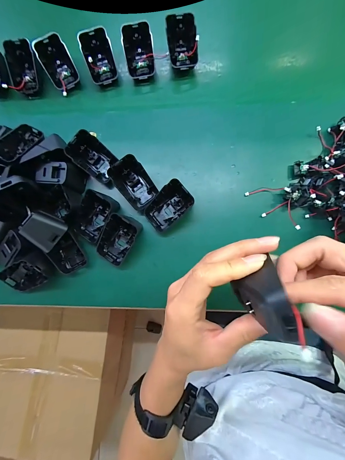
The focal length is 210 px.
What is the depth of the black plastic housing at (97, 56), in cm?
31.9
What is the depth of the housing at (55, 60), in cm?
31.8
